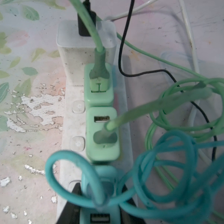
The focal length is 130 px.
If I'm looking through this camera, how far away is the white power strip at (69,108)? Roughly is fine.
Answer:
Close to 138 millimeters.
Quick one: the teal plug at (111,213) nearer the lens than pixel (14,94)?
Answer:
yes
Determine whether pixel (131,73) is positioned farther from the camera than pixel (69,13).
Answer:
no
